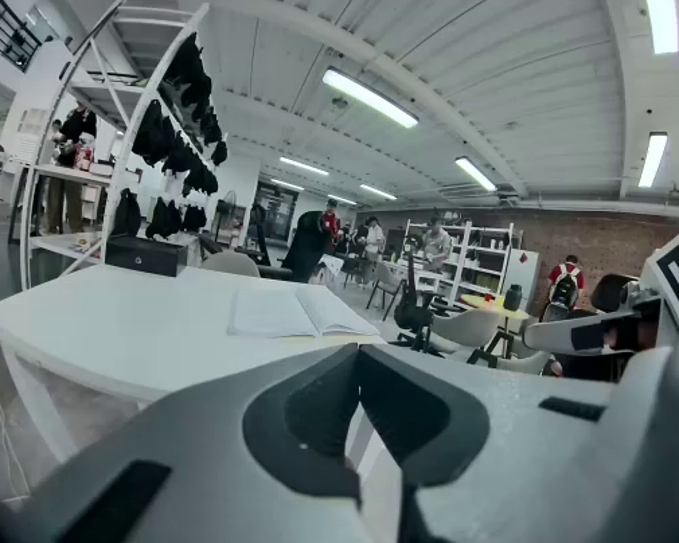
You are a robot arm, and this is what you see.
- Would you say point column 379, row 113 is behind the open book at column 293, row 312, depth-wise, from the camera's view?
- yes
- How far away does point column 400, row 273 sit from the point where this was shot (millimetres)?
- The camera is 2763 mm from point column 400, row 273.
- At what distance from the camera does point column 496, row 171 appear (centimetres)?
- Approximately 277.6 cm.
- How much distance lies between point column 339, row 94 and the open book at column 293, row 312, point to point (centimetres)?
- Estimated: 291.6 cm.
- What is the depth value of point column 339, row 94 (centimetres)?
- Point column 339, row 94 sits about 210.0 cm away.
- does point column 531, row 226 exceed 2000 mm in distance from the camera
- yes
